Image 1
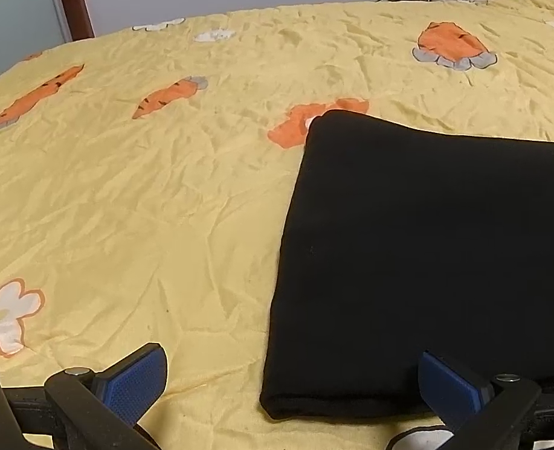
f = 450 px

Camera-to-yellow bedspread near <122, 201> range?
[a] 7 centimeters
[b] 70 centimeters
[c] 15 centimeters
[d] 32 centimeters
d

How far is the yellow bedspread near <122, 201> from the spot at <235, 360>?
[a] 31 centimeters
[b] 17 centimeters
b

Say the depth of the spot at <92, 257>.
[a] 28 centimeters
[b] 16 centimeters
a

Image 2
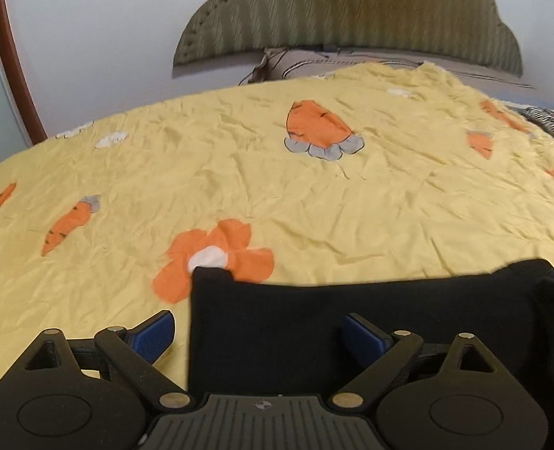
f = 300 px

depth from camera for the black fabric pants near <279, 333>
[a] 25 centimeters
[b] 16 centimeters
b

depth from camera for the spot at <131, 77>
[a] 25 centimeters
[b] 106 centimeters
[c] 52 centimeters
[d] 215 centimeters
b

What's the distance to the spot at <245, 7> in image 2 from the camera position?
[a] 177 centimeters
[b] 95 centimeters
b

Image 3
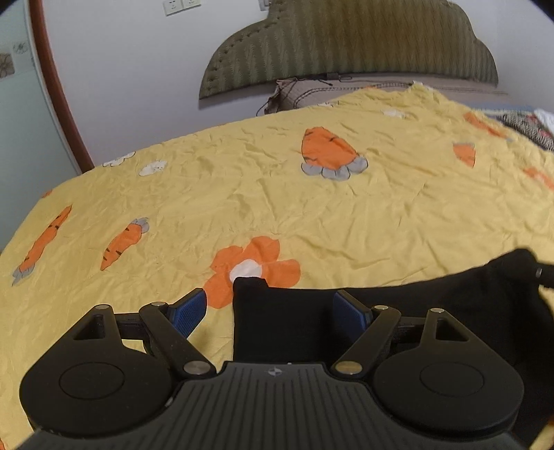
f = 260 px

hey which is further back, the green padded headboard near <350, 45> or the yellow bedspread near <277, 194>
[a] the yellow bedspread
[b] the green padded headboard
b

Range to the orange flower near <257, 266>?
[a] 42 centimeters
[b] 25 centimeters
b

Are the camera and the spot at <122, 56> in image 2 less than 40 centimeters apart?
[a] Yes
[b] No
b

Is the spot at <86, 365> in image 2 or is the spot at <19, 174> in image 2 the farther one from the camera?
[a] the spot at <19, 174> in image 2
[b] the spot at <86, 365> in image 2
a

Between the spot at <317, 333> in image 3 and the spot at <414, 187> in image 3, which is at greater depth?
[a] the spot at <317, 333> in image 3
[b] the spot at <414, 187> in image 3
b

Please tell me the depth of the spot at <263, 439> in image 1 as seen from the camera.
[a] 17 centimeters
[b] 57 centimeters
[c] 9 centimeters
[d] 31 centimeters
a

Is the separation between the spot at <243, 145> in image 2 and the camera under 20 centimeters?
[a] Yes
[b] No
b

